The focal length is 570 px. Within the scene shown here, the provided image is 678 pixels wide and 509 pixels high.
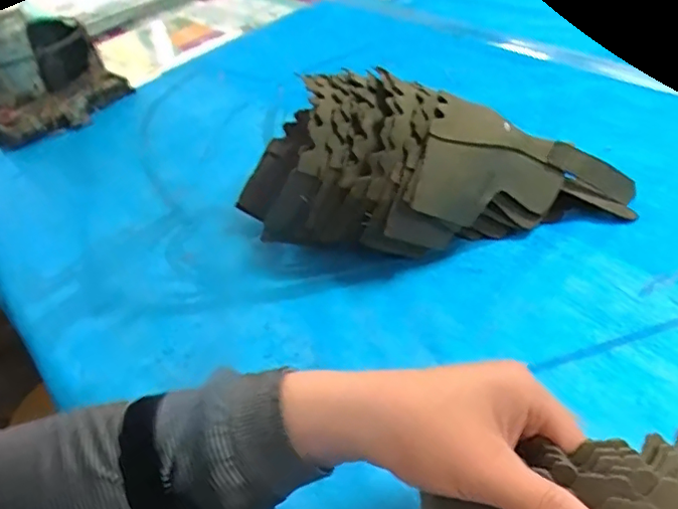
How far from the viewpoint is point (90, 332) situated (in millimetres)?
516

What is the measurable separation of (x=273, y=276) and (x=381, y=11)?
788 mm

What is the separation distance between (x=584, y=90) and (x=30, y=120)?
0.92 metres

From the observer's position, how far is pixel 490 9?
107.3 centimetres

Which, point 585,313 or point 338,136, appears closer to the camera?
point 585,313

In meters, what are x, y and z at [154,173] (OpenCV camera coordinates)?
(-0.236, -0.103, 0.724)

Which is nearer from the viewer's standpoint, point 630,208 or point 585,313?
point 585,313

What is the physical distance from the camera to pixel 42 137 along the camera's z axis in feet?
3.10

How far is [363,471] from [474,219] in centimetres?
25.2

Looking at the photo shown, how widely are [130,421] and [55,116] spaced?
0.90 meters

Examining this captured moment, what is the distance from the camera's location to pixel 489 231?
543mm

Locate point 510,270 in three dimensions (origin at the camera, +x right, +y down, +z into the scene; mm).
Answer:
(158, 14, 522)

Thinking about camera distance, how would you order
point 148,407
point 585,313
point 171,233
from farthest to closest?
point 171,233
point 585,313
point 148,407

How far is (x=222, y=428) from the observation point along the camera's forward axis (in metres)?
0.28

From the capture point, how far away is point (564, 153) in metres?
0.56

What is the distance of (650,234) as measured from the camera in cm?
53.1

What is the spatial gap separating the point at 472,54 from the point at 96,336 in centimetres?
76.0

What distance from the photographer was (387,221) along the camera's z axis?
0.51m

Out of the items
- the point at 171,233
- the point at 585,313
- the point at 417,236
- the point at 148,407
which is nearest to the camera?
the point at 148,407

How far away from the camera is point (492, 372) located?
277 millimetres

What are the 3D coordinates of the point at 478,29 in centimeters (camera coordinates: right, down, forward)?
(25.4, -41.0, 103.2)

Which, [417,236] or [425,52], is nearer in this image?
[417,236]

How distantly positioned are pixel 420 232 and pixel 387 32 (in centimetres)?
68.0
